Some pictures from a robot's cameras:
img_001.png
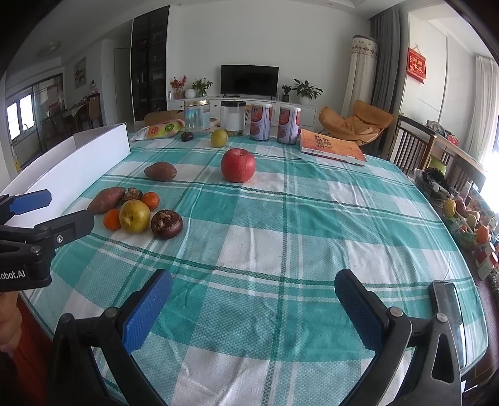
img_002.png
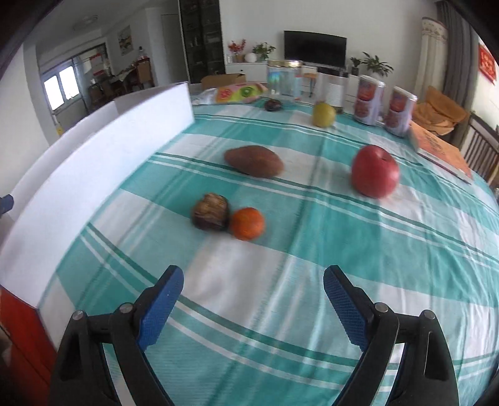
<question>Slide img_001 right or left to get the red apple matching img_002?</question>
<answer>right</answer>
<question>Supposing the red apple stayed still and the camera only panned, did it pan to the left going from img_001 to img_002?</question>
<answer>yes</answer>
